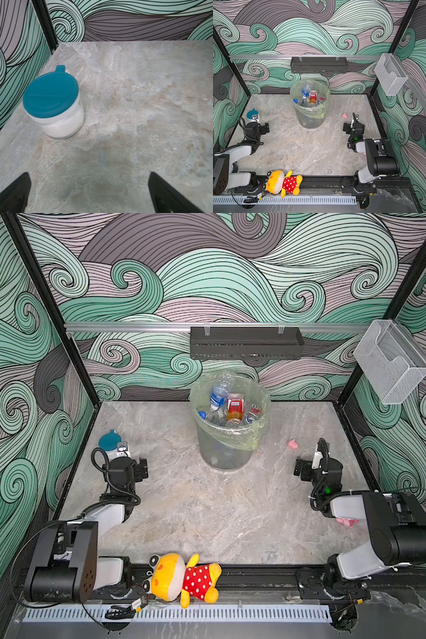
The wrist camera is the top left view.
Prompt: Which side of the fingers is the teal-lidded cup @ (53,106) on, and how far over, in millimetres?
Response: 47mm to the left

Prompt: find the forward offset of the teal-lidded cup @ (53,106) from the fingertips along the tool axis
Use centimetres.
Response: 8.9cm

